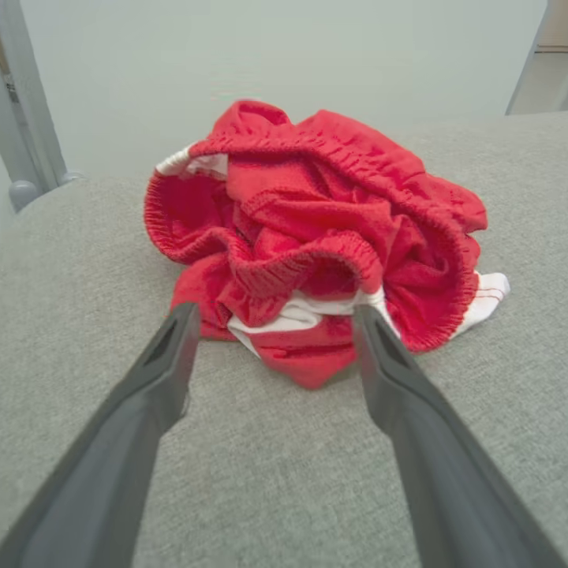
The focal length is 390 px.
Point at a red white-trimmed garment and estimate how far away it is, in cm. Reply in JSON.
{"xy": [312, 226], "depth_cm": 16.5}
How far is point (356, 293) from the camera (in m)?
0.15
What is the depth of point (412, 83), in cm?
74.7
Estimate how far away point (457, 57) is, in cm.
75.3
